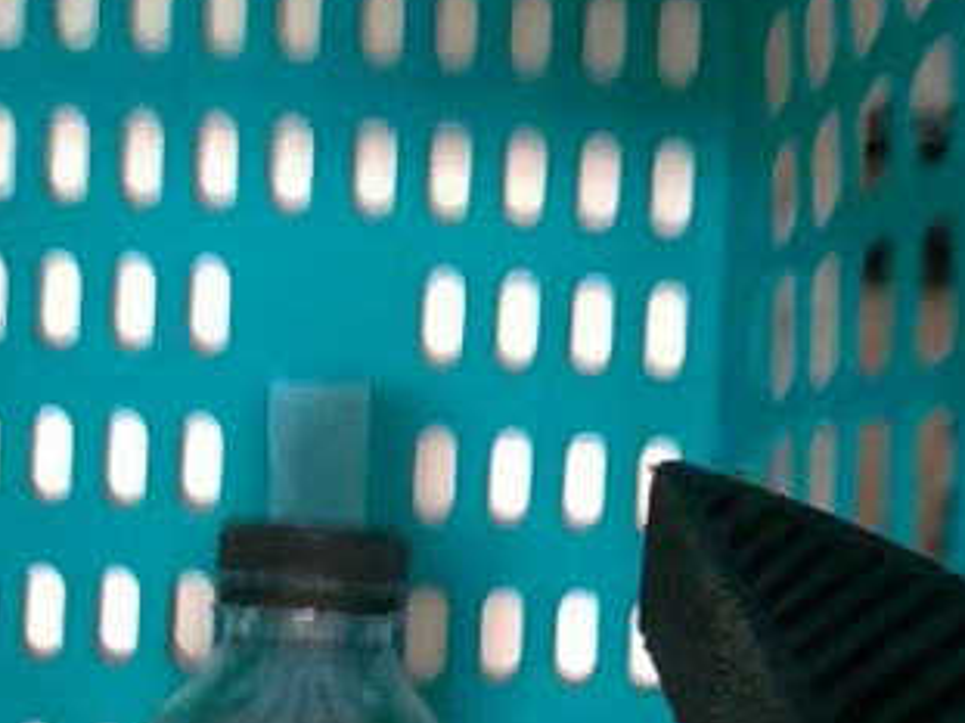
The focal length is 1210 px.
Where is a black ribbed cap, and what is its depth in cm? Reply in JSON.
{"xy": [330, 569], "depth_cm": 24.8}
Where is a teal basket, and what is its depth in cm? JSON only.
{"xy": [873, 144], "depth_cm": 23.6}
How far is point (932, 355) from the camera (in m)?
0.216
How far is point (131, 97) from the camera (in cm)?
29.5
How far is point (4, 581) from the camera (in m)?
0.295
